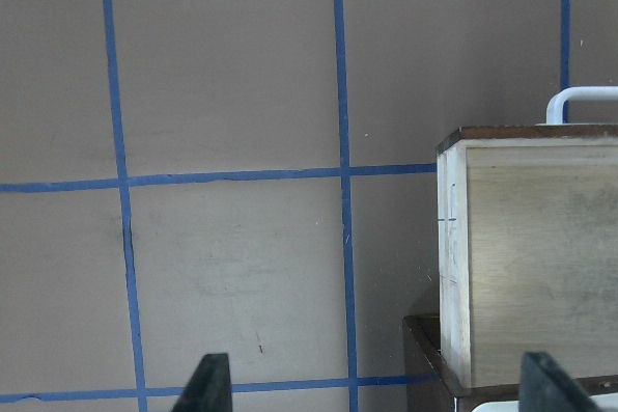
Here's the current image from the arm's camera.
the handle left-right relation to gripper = right
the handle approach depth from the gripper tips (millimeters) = 244
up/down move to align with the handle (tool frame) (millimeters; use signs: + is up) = 105
